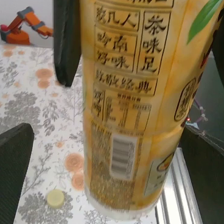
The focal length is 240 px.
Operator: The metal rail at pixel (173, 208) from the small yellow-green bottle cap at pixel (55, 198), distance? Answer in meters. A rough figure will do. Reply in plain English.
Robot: The small yellow-green bottle cap at pixel (55, 198) lies at a distance from the metal rail at pixel (173, 208) of about 0.21 m.
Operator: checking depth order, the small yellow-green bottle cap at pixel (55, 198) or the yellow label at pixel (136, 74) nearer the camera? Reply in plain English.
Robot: Looking at the small yellow-green bottle cap at pixel (55, 198) and the yellow label at pixel (136, 74), what sits nearer the lens is the yellow label.
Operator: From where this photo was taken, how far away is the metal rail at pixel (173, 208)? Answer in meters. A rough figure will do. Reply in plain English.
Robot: The range from the camera to the metal rail at pixel (173, 208) is 0.42 m.
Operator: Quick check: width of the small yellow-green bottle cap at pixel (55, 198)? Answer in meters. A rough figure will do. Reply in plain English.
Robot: A grasp on the small yellow-green bottle cap at pixel (55, 198) requires a jaw opening of about 0.03 m.
